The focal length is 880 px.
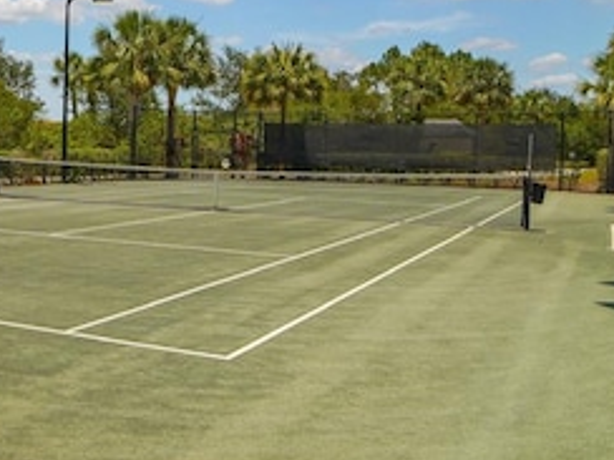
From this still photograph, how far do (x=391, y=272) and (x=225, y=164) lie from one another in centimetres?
3638

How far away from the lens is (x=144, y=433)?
18.0 ft

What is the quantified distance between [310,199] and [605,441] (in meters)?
24.5

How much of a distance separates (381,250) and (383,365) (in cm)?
861

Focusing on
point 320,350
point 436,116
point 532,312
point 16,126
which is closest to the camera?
point 320,350

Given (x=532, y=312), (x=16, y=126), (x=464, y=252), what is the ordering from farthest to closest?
(x=16, y=126), (x=464, y=252), (x=532, y=312)

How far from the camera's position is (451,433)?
5903mm

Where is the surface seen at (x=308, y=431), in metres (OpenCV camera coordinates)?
(-0.02, 1.27, 5.77)

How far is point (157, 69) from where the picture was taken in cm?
4479

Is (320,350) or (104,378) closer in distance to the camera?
(104,378)

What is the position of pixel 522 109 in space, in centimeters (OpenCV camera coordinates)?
(1751, -1029, 7861)

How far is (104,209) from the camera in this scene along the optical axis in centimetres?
2299

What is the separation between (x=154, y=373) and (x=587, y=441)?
9.93ft

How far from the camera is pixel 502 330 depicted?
368 inches

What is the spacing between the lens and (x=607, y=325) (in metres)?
9.75

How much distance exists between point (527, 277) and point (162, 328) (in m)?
6.38

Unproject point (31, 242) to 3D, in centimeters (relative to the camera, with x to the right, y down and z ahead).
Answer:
(-487, 25, 1507)

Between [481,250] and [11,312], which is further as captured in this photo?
[481,250]

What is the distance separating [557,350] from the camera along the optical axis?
27.9 ft

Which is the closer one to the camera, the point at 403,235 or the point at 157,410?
the point at 157,410

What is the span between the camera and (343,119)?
239 ft

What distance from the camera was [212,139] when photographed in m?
54.2

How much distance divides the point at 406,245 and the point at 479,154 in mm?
29464
